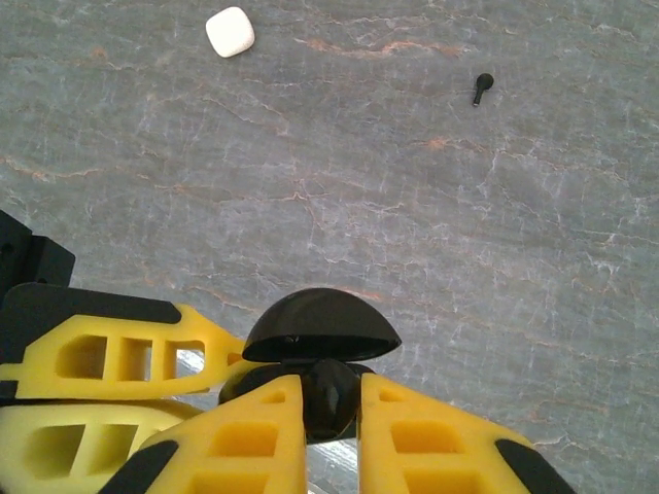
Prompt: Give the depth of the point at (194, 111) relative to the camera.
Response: 16.8 inches.

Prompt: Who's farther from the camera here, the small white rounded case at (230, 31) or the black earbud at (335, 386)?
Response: The small white rounded case.

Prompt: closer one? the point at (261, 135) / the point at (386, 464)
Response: The point at (386, 464).

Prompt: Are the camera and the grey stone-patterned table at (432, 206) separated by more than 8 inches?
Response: Yep.

